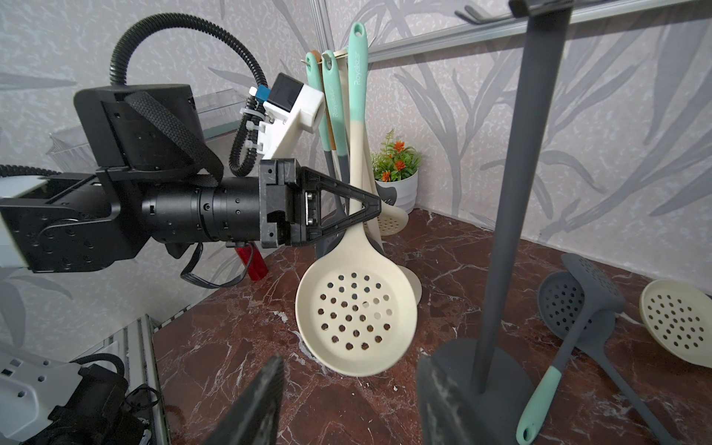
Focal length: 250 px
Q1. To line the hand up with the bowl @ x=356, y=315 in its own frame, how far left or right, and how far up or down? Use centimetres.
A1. right by 0.6 and down by 7.3

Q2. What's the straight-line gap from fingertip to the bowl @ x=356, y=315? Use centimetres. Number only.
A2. 12.1

